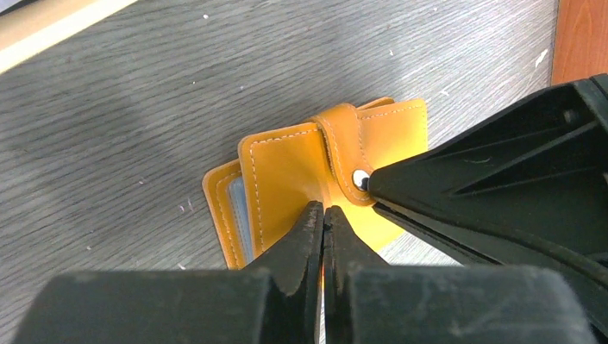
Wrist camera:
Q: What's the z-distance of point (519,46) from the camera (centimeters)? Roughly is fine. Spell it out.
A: twenty-eight centimetres
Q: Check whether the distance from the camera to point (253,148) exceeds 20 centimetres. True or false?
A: false
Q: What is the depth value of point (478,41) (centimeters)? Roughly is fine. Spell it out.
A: twenty-four centimetres
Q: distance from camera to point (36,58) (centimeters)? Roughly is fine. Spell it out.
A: nine centimetres
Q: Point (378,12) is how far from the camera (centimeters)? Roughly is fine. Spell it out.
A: seventeen centimetres
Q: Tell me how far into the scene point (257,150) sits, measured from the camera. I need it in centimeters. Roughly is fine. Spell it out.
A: thirteen centimetres
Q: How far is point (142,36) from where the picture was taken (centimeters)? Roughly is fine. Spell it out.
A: eleven centimetres
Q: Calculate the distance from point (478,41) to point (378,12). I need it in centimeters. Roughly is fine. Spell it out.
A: eleven centimetres
